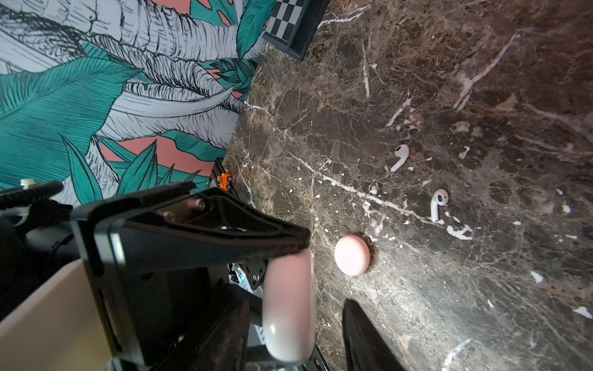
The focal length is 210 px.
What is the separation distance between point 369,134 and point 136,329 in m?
0.297

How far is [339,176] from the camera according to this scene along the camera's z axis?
1.051ft

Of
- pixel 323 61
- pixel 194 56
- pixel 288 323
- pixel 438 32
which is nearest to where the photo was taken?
pixel 288 323

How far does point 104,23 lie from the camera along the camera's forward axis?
1.335ft

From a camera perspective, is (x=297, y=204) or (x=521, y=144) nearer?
(x=521, y=144)

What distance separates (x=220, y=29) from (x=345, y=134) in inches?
16.83

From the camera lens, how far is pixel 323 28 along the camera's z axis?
14.93 inches

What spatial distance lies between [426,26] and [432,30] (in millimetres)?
10

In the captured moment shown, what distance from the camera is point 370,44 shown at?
30.4cm

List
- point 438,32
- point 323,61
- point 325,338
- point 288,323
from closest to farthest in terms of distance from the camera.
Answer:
point 288,323 → point 438,32 → point 325,338 → point 323,61

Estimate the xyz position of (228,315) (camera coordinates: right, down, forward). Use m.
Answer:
(-0.025, 0.044, 0.079)

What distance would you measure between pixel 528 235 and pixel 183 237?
25.9 centimetres

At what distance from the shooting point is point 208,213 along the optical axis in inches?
4.83

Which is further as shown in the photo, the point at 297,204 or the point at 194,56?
the point at 194,56

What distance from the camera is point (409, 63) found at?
0.260 m

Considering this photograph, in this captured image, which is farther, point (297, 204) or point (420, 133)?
point (297, 204)

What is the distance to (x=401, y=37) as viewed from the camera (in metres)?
0.271

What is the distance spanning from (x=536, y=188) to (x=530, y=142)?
1.48 inches

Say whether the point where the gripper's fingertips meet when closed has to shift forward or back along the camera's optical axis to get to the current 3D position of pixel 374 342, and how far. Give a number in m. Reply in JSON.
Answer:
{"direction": "back", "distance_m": 0.028}

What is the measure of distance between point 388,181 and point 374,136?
0.209 ft

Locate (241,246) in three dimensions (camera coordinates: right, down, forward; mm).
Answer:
(-22, 22, 89)

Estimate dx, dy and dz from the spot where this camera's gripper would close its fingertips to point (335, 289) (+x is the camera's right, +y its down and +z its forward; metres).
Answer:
(0.062, 0.083, 0.212)

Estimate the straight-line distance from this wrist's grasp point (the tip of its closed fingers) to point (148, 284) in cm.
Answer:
7.1

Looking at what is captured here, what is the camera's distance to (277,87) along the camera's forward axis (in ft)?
1.545

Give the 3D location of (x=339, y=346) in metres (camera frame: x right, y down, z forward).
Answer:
(0.064, 0.202, 0.292)

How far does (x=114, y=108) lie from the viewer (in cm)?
48.4

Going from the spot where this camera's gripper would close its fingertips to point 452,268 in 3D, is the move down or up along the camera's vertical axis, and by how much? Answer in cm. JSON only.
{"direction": "down", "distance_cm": 2.1}
